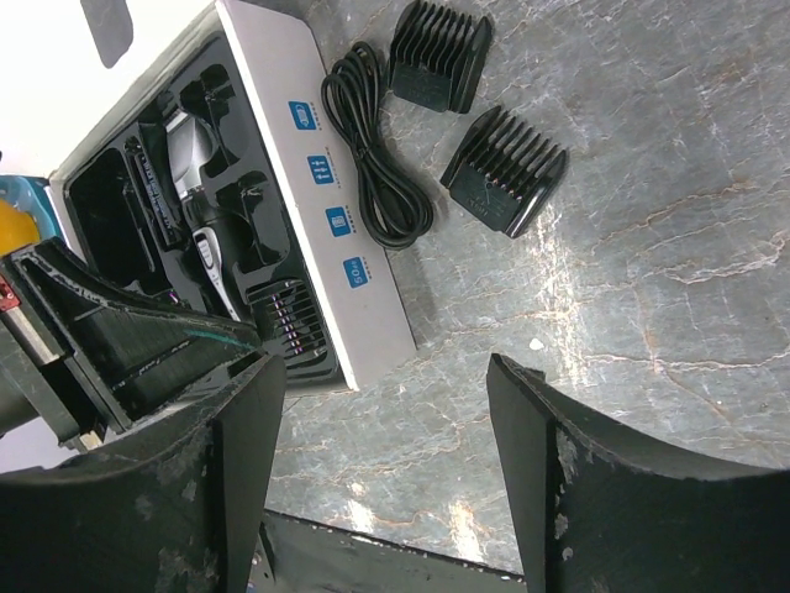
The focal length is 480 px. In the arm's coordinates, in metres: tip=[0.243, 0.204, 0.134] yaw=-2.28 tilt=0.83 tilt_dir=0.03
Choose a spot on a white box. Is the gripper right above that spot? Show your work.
White box: pixel (64, 105)
Where the gripper would land: (531, 281)
Gap right in the picture ≈ -0.322 m
Gap up in the picture ≈ 0.097 m
Picture right, in the arm's axes = (cos(yaw), sin(yaw)) = (cos(-2.28), sin(-2.28)) = (-0.651, -0.759)
Picture up, in the arm's axes = (-sin(yaw), cos(yaw)) = (0.759, -0.651)
Move = gap right * picture right + gap up * picture up = -0.322 * (-0.651, -0.759) + 0.097 * (0.759, -0.651) = (0.283, 0.181) m
New position = tip + move = (0.243, 0.204) + (0.283, 0.181) = (0.526, 0.385) m
Length of the move = sqrt(0.283^2 + 0.181^2) = 0.336 m
Lined up (within 0.02 m)? 0.336 >= 0.02, so no
